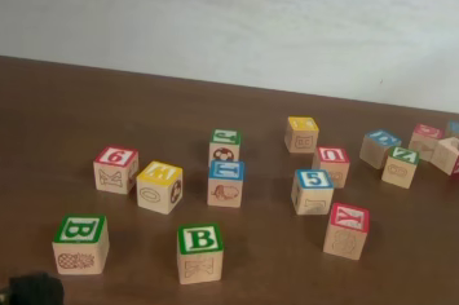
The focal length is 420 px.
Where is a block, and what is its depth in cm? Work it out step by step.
Pixel: (80, 241)
Opposite edges: (80, 215), (80, 274)
Apparent size = 274 − 215 = 59 px
True size ≈ 4.1 cm
Depth = focal length × true size / apparent size = 420 × 4.1 / 59 = 29.2 cm
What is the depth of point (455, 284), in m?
0.33
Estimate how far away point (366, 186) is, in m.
0.43
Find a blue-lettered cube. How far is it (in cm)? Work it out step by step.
Pixel: (226, 169)
Opposite edges: (224, 205), (227, 161)
Apparent size = √((227 − 224)² + (205 − 161)²) = 44 px
True size ≈ 3.9 cm
Depth = focal length × true size / apparent size = 420 × 3.9 / 44 = 37.2 cm
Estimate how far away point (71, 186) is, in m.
0.38
